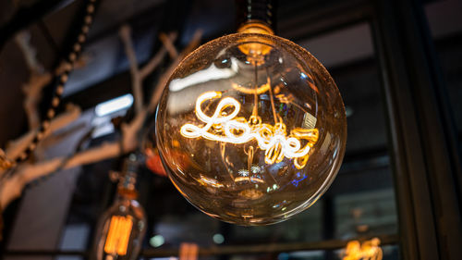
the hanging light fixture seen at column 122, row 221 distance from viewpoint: 53.8 cm
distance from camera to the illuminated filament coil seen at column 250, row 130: 32.2 cm
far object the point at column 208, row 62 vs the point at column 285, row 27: the point at column 285, row 27
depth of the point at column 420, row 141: 53.1 cm
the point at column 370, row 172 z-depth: 73.2 cm
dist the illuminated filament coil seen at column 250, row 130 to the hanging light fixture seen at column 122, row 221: 28.3 cm
